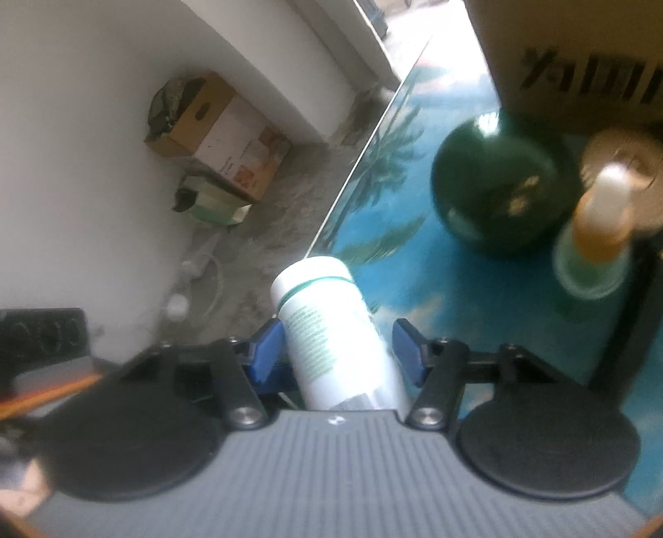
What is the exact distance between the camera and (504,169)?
12.2cm

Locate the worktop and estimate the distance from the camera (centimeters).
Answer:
(398, 232), 20.8 centimeters

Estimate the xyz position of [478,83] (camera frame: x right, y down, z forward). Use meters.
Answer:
(0.122, -0.149, 0.215)

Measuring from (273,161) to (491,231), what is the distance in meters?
1.25

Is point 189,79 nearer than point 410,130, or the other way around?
point 410,130

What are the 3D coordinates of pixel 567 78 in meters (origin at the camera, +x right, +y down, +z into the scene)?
(0.145, -0.112, 0.127)

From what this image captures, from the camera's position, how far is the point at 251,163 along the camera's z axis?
1.20m

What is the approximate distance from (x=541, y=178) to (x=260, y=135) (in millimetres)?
1239

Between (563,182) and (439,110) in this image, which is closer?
(563,182)

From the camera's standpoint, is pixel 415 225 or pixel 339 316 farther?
pixel 415 225

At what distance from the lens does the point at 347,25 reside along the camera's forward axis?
83.3cm

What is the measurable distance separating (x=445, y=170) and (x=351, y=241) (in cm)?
10.1

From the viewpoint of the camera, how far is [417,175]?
0.22m

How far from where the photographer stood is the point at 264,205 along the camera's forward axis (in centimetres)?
123.4

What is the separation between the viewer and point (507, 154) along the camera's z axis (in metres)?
0.12

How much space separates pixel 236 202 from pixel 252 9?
0.80 metres

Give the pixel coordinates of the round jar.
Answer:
[497,186]

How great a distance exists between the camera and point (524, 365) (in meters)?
0.07

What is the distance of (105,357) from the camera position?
3.832 feet
